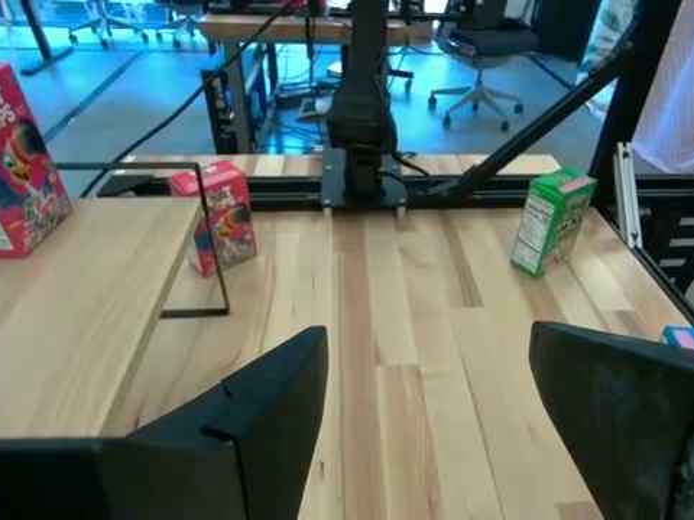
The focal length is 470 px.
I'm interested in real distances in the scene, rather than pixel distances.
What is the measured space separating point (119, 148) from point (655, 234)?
9.541 feet

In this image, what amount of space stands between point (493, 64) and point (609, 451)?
151.79 inches

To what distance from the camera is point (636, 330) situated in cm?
50.4

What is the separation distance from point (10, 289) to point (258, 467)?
0.349 meters

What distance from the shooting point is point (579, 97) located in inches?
24.61

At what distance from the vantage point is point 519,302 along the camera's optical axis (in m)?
0.544

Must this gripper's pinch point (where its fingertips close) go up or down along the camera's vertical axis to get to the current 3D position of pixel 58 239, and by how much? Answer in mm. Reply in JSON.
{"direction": "up", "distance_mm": 37}

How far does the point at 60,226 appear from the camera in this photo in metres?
0.401

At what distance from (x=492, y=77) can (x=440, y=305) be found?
14.150 feet

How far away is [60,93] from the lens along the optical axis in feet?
12.032

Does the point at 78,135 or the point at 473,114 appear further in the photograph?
the point at 473,114

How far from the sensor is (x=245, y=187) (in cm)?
54.7

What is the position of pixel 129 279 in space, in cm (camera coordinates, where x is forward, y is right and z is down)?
(34.8, -15.5, 1.4)

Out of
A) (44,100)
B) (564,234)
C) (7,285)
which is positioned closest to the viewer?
(7,285)

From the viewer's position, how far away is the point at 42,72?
13.273 ft

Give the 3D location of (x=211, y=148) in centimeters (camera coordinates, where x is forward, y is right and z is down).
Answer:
(292.8, -81.6, -68.2)

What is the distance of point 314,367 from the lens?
93mm

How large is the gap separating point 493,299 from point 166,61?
15.268 feet

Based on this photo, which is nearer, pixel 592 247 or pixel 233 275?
pixel 233 275

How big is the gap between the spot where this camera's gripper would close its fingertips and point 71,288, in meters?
0.312

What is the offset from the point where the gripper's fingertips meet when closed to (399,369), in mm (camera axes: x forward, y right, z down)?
(357, 34, 89)

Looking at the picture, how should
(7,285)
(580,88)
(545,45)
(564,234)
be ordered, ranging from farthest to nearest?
(545,45) > (580,88) > (564,234) > (7,285)

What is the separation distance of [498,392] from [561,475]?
92mm

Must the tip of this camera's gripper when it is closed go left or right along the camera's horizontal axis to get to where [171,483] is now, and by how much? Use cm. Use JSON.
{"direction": "left", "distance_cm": 3.6}

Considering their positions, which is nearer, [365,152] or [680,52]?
[365,152]

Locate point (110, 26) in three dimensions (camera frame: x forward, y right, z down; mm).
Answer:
(4655, -2251, -2235)

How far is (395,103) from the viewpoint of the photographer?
371.3 centimetres
